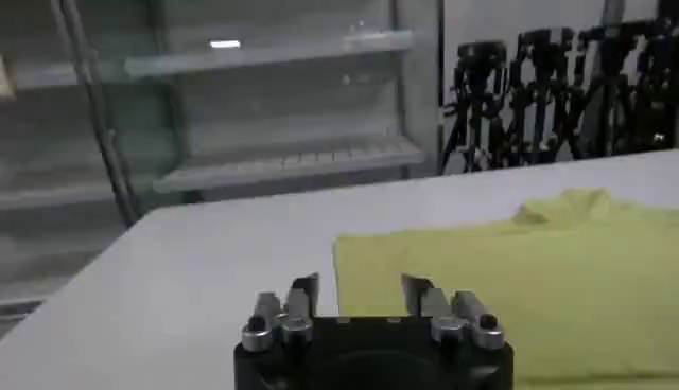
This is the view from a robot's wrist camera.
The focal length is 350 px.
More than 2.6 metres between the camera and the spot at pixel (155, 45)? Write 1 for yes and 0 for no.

0

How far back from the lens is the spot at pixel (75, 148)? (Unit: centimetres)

142.6 centimetres

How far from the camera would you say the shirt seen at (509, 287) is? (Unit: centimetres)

36.7 centimetres

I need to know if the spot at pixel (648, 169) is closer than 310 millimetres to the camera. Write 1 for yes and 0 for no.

0

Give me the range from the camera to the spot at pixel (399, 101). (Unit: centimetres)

142.6 centimetres

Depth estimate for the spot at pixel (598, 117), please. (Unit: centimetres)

139.2 centimetres

